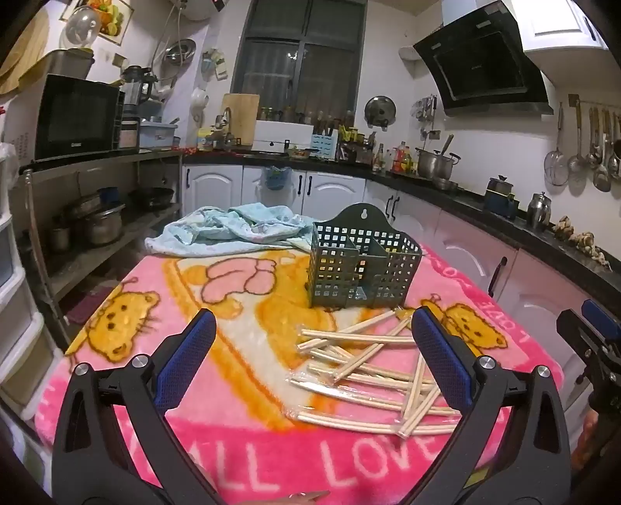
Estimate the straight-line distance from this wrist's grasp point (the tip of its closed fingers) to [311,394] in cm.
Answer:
15.9

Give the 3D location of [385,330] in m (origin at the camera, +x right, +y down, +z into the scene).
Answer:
(0.118, 0.130, 0.346)

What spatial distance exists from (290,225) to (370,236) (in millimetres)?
246

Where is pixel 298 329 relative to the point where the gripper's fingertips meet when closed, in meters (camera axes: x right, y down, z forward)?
(-0.016, 0.083, 0.196)

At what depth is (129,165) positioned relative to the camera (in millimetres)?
1203

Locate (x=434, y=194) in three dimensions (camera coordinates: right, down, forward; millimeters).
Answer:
(489, -208, 834)

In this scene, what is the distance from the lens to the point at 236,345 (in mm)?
280

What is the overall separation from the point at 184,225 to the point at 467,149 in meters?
1.639

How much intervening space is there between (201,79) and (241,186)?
1104 mm

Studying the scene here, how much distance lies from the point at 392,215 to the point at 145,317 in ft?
3.855

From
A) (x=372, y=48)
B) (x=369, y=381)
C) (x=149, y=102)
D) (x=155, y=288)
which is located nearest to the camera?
(x=369, y=381)

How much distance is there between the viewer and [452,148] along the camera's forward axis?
4.569 ft

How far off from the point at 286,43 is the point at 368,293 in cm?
243.6

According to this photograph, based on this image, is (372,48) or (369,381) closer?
(369,381)

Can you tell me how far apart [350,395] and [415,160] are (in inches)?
78.74

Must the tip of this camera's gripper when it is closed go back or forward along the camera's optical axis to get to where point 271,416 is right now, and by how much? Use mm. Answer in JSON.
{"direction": "forward", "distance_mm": 64}

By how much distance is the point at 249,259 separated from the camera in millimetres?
510

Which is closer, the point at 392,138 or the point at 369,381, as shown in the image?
the point at 369,381

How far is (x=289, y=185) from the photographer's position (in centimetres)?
152.9

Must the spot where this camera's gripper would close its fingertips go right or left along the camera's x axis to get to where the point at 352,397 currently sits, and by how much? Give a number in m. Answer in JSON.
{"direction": "right", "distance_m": 0.047}

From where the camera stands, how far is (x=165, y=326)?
27.9 centimetres

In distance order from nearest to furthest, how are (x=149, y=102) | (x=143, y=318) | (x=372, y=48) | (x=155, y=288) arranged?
(x=143, y=318)
(x=155, y=288)
(x=149, y=102)
(x=372, y=48)

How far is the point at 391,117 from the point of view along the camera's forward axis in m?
1.872

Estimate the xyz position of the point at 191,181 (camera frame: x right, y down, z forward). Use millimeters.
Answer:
(-800, -439, 1424)

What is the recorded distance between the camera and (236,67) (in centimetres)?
163.3

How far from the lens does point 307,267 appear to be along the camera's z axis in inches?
20.20

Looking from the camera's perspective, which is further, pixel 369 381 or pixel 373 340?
pixel 373 340
